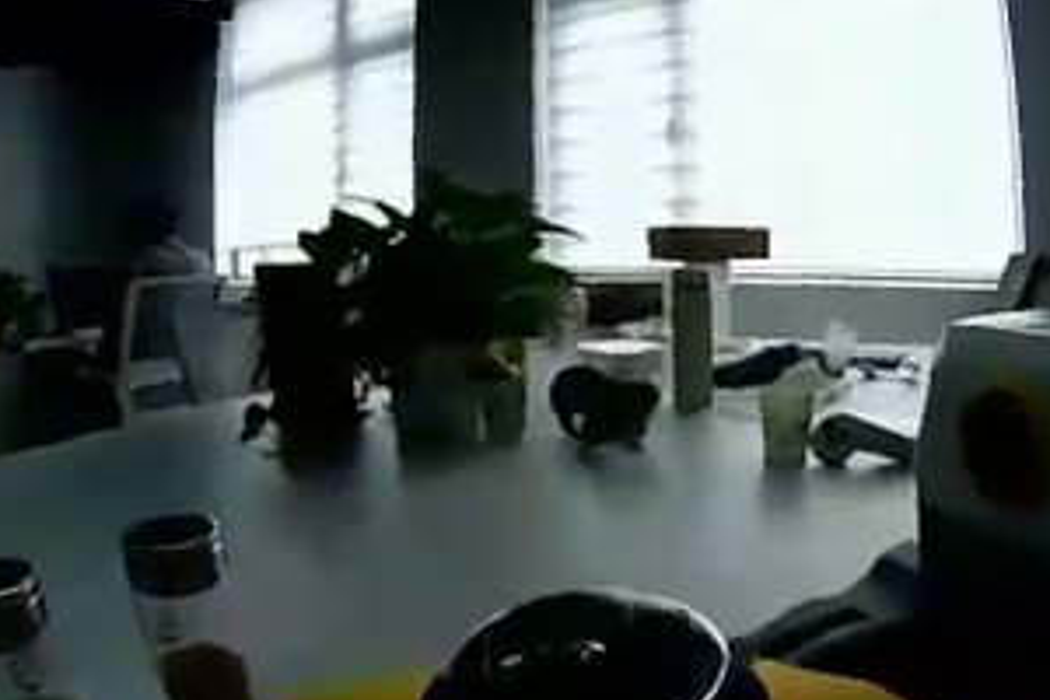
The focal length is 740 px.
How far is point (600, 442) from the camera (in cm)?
94.4
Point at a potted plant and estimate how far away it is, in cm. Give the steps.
Pixel: (449, 285)
Opposite edges: (350, 356), (556, 267)
Size in pixels = √((556 − 350)² + (356 − 267)²) = 224 px
Actual size ≈ 30.4 cm
Distance = focal length × actual size ÷ size in pixels = 740 × 30.4 ÷ 224 = 100.4 cm
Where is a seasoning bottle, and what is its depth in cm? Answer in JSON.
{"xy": [169, 551], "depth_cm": 29.4}
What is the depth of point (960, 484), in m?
0.14
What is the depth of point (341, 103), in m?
3.21
